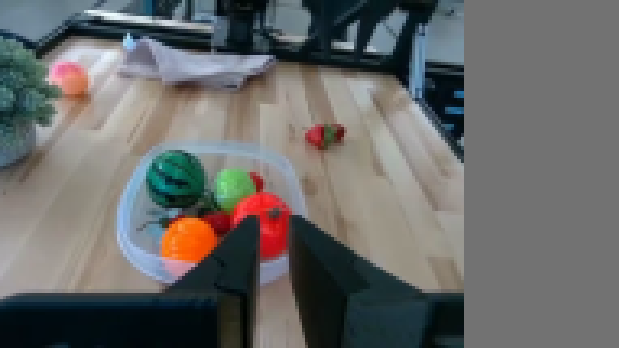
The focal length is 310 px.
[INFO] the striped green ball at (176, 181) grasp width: 59 mm
